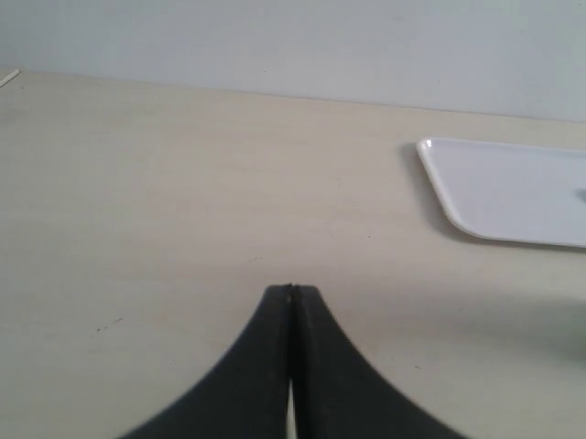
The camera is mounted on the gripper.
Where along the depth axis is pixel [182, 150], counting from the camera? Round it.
Maybe 56 cm.
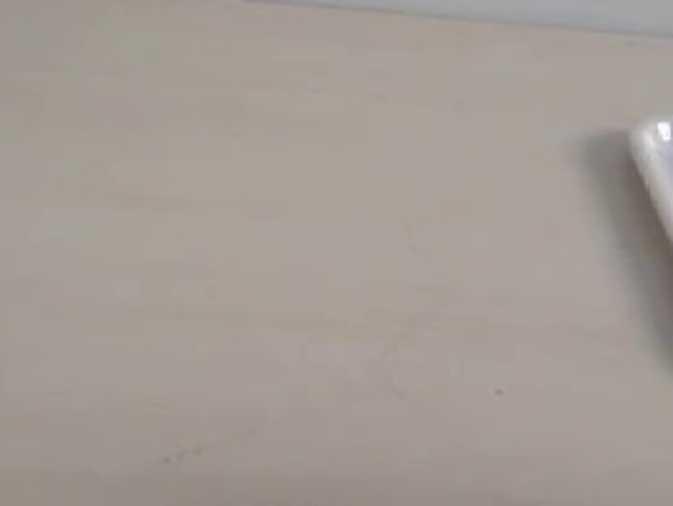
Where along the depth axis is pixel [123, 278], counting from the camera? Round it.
Maybe 49 cm.
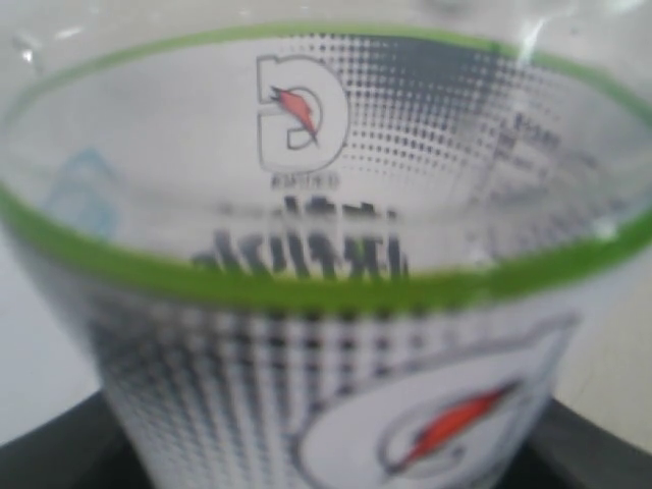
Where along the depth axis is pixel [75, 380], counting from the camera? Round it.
Maybe 22 cm.
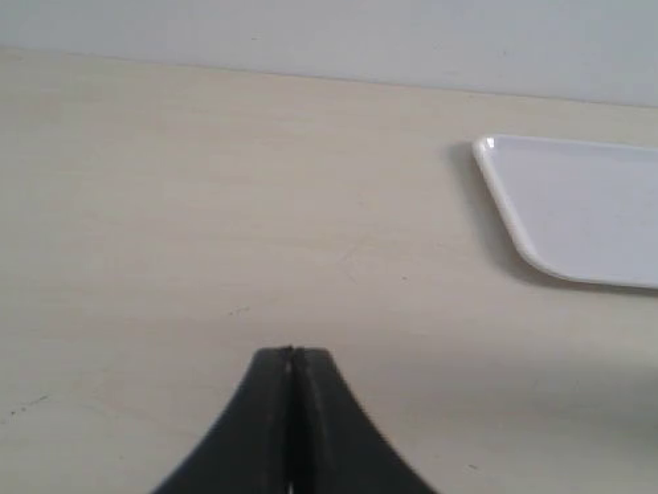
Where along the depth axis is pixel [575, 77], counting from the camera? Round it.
Maybe 73 cm.
